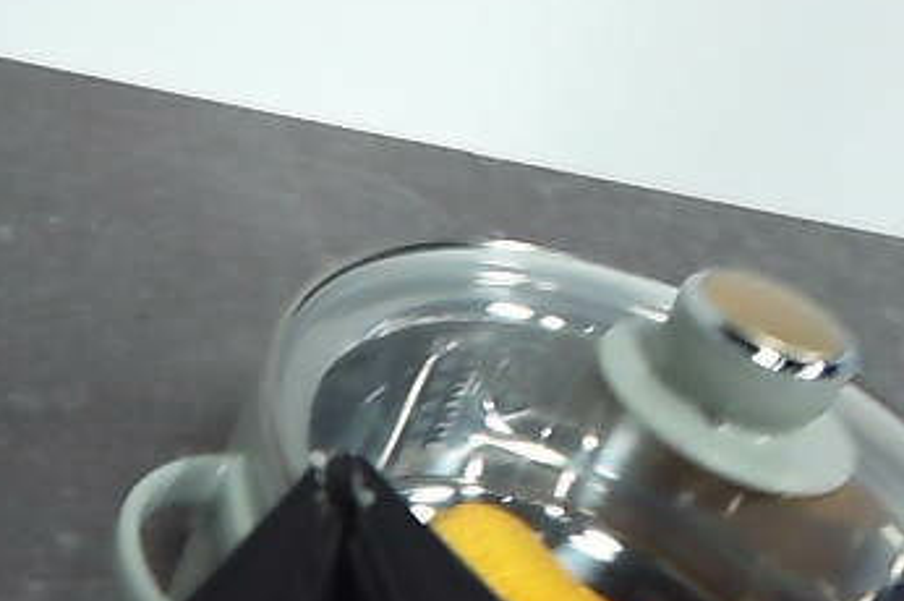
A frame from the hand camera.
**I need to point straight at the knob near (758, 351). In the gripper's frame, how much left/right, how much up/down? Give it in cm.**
The in-plane displacement from the gripper axis to the knob near (758, 351) amounts to 10.0 centimeters to the right and 4.9 centimeters down.

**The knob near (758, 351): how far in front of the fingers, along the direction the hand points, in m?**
0.145 meters.

